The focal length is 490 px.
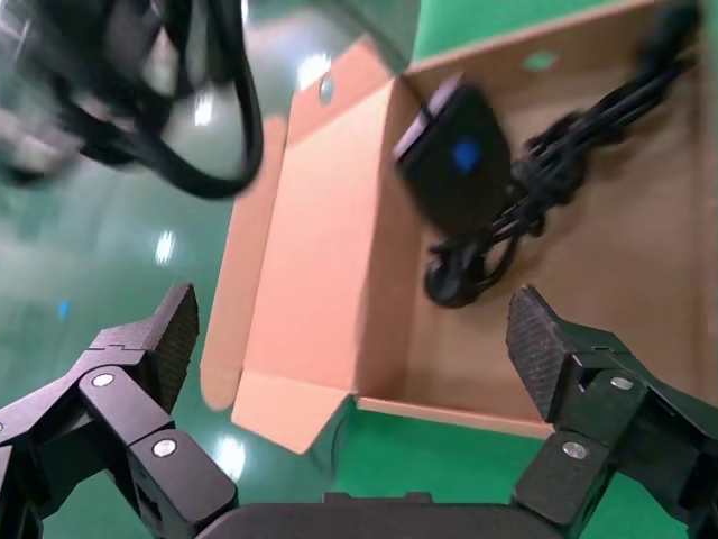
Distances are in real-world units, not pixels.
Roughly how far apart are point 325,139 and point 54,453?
34.9cm

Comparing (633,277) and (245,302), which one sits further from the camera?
(245,302)

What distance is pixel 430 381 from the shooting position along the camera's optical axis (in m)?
0.324

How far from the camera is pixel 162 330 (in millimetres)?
124

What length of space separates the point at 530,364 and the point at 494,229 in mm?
168

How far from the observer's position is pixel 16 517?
0.077m

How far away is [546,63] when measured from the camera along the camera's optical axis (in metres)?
0.310

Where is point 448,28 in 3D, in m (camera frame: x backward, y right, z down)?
(-0.391, 0.069, -0.190)

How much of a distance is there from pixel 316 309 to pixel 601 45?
24.4cm

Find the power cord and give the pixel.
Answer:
[531, 179]

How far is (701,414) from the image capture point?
0.102 m

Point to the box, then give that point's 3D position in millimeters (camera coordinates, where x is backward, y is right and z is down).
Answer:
(318,258), at (-380, -33, -8)

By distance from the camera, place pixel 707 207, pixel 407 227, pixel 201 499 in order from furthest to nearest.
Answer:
pixel 407 227
pixel 707 207
pixel 201 499

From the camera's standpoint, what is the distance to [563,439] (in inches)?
3.47

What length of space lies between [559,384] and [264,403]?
291mm

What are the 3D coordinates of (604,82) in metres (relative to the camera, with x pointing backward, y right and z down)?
(-0.309, 0.148, -0.114)

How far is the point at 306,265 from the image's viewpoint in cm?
38.7

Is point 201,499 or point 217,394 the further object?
point 217,394

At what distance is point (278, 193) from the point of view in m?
0.441
